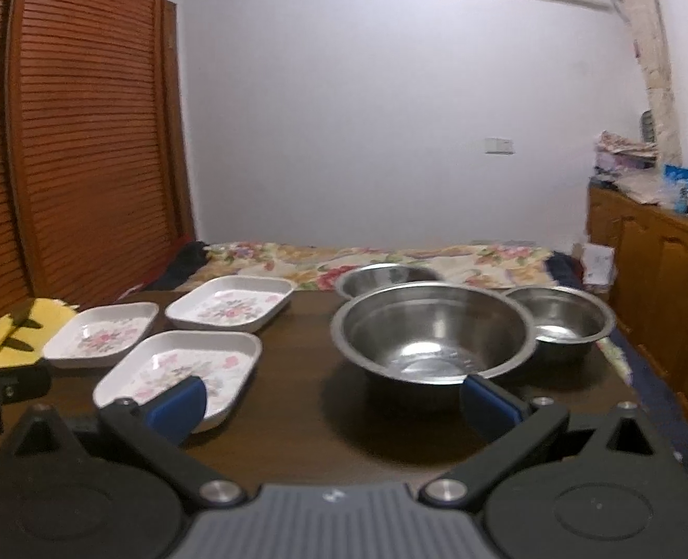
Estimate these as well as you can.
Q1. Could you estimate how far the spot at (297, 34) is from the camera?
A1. 6.5 feet

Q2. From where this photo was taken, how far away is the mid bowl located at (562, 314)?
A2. 1.3 feet

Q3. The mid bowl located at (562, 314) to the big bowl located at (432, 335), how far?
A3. 0.5 feet

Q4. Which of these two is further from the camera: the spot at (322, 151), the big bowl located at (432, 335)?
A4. the spot at (322, 151)

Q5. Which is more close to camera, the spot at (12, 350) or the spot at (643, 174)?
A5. the spot at (12, 350)

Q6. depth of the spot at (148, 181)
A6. 4.2 feet

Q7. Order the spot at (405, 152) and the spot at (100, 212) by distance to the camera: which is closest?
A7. the spot at (100, 212)

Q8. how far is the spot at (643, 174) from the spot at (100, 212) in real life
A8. 7.9 feet

